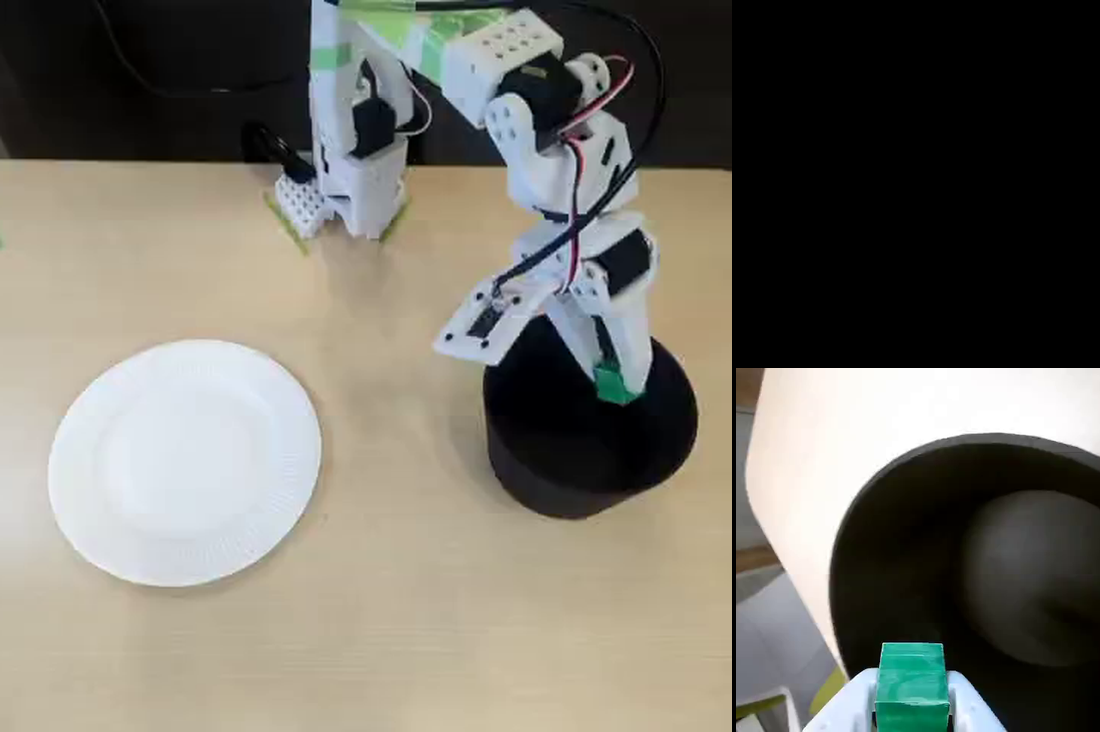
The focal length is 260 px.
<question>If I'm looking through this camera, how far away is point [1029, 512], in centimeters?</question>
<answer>Approximately 14.8 cm</answer>
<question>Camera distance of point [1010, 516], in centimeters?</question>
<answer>Approximately 15.2 cm</answer>
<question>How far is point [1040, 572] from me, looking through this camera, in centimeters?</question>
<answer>Approximately 15.1 cm</answer>
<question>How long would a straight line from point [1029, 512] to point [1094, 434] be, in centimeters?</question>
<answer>Approximately 4.2 cm</answer>
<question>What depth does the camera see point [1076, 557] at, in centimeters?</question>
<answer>Approximately 14.1 cm</answer>
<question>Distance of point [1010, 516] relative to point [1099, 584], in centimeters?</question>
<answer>Approximately 5.2 cm</answer>
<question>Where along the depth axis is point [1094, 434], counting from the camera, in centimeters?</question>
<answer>Approximately 13.4 cm</answer>
